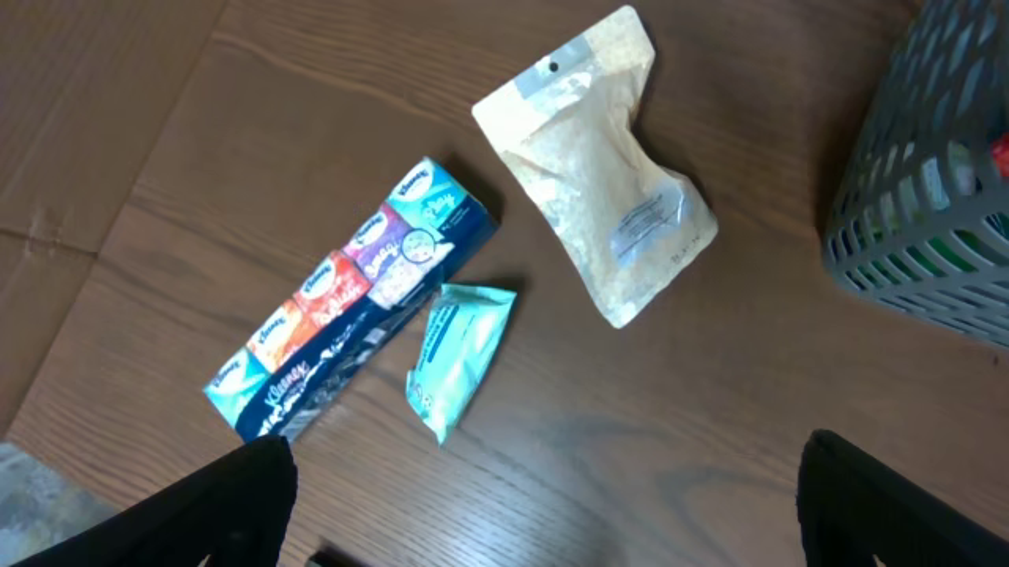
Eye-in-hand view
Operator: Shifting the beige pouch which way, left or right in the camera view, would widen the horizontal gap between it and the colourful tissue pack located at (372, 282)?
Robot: right
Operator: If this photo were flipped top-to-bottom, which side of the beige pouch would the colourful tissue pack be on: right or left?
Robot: left
